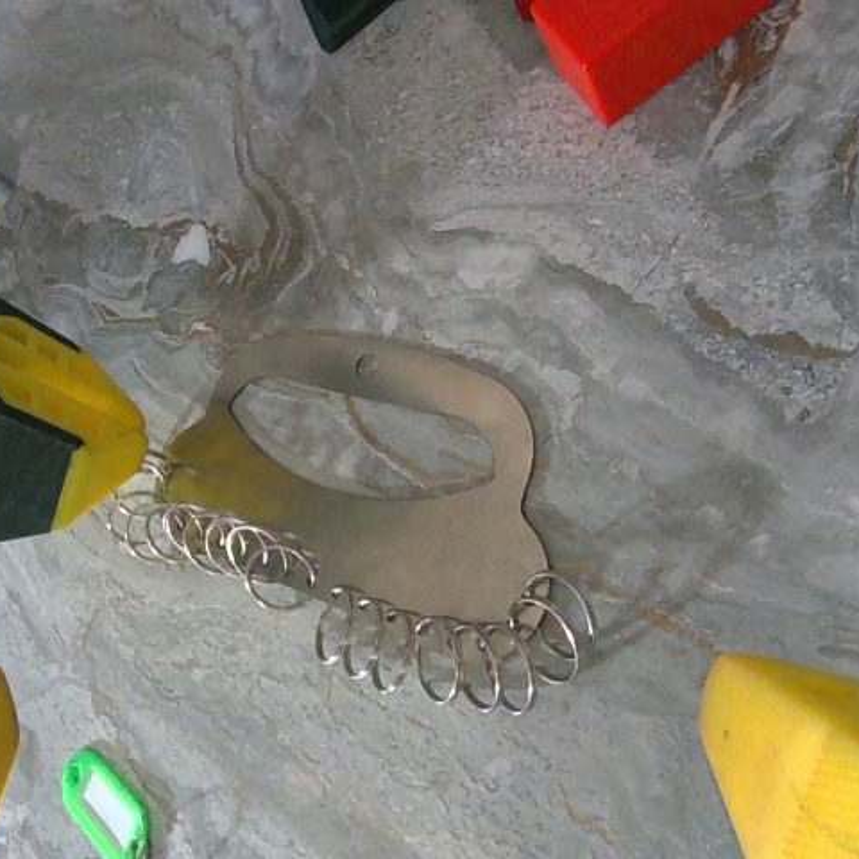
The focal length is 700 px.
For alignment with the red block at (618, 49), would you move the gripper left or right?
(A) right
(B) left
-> A
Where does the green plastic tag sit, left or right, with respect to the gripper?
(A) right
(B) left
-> B
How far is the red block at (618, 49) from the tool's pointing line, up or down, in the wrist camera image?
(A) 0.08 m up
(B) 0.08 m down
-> A
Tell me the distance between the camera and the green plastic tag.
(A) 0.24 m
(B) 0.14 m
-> A
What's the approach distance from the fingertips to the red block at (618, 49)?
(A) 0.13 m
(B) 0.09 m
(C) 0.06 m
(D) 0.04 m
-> A
